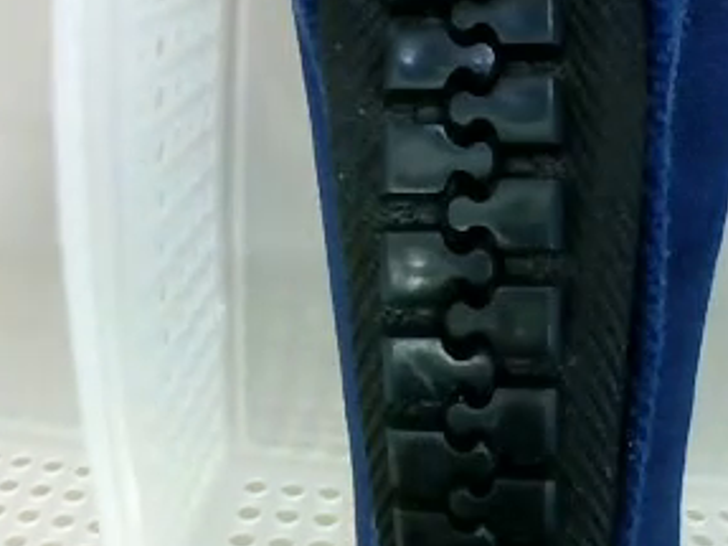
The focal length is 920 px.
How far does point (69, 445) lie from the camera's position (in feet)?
0.98

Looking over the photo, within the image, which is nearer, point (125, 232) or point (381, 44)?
point (381, 44)

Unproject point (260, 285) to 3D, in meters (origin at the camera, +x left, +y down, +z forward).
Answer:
(0.031, 0.004, 0.271)

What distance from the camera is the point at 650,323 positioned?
0.07 metres

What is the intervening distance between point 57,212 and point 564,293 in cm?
23.0

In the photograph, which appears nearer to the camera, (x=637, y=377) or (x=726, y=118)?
(x=637, y=377)

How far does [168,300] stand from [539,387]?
17.1 cm

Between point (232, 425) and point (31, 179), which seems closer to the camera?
point (31, 179)

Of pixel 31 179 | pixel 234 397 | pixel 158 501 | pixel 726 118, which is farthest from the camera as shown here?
pixel 234 397

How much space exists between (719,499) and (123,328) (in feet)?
0.65

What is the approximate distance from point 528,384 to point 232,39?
0.19 metres

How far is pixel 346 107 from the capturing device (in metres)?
0.07

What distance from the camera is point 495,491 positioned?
0.07 meters

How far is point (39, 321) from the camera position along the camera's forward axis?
0.28 metres

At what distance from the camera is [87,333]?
0.20 m

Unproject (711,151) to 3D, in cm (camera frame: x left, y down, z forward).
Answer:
(-4.5, -1.6, 11.5)

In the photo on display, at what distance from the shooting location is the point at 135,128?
191 millimetres

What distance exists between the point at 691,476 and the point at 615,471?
234 millimetres

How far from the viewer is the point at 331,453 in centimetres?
29.3

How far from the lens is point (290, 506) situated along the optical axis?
278 millimetres

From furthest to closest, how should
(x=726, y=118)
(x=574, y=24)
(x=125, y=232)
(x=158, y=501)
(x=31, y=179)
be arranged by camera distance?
1. (x=31, y=179)
2. (x=158, y=501)
3. (x=125, y=232)
4. (x=726, y=118)
5. (x=574, y=24)

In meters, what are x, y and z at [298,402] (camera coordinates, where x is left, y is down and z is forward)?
(0.021, 0.040, 0.286)

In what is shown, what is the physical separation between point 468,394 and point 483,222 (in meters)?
0.01
